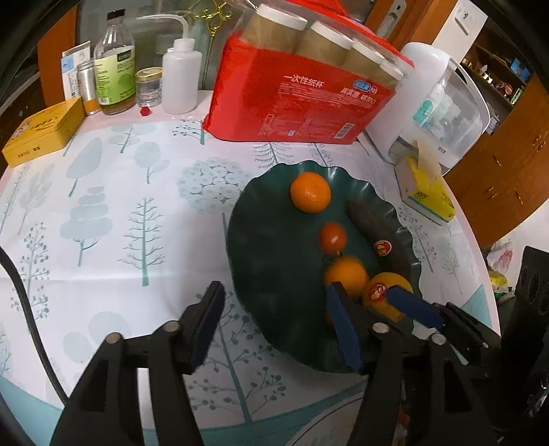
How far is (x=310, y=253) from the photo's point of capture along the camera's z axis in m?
0.213

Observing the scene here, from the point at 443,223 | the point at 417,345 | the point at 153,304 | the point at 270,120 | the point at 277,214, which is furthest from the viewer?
the point at 443,223

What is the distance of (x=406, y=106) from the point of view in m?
0.276

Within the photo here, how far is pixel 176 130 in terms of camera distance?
0.258 m

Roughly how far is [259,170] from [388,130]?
283 mm

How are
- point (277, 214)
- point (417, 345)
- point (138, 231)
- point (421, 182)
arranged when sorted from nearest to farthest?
point (417, 345) → point (138, 231) → point (277, 214) → point (421, 182)

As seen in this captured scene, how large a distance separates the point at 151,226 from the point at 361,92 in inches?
12.41

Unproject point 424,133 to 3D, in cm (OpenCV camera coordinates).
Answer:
(28.5, -18.6, 28.8)

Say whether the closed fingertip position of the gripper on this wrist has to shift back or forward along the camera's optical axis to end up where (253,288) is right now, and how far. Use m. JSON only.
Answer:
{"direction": "forward", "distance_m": 0.034}

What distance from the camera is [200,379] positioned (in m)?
0.132

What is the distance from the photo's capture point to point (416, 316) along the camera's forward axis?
0.133 meters

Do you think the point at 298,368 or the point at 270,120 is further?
the point at 270,120

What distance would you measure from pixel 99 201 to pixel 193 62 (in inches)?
8.96

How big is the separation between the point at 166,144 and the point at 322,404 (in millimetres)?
347

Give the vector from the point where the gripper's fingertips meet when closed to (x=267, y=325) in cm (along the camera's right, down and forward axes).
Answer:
(-0.4, 3.5, 1.8)

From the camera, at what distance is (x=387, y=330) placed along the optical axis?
0.071m

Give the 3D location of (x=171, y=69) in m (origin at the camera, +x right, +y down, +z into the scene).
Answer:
(-0.146, -0.234, 0.209)

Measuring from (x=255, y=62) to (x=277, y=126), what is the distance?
109 mm

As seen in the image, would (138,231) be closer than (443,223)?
Yes

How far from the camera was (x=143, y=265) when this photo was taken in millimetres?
163

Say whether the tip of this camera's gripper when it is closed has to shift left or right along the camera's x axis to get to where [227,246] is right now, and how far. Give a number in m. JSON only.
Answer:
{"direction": "left", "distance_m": 0.037}

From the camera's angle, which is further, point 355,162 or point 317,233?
point 355,162

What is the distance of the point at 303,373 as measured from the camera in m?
0.157

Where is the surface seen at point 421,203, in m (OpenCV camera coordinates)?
(0.273, -0.054, 0.317)

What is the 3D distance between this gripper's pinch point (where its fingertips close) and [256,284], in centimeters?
4.1

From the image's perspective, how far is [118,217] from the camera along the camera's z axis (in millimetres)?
174

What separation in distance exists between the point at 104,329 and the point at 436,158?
23.21 inches
